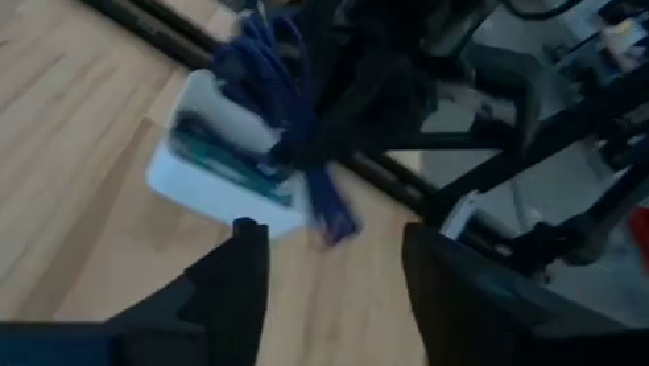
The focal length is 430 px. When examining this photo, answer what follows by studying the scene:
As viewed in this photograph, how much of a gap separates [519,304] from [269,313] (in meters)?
0.45

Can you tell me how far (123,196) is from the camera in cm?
44.3

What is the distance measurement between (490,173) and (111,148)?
0.54 metres

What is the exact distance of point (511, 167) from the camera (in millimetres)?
659

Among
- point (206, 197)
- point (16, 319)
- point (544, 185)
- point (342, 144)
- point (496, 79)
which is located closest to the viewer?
point (496, 79)

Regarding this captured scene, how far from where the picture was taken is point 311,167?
244 millimetres

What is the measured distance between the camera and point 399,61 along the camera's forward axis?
224 millimetres

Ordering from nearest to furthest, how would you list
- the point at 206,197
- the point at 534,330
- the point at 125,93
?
the point at 534,330
the point at 206,197
the point at 125,93

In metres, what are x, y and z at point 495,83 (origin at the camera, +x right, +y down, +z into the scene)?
(0.086, -0.050, 0.217)

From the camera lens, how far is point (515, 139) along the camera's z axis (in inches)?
9.08

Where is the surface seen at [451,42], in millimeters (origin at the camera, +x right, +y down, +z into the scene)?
(68, -75, 228)

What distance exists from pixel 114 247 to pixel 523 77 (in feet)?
1.26

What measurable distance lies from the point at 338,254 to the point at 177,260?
0.754 ft

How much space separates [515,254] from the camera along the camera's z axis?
33.56 inches

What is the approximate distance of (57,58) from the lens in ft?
1.55

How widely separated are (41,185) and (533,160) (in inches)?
24.62

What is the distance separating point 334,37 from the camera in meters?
0.24

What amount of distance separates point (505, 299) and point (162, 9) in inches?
25.57

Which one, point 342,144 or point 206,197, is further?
point 206,197

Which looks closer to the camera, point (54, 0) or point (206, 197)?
point (206, 197)

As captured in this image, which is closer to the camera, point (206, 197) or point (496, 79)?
point (496, 79)

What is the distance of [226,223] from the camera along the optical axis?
505 millimetres

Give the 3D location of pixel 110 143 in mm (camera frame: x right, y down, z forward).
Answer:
(-239, -44, 464)
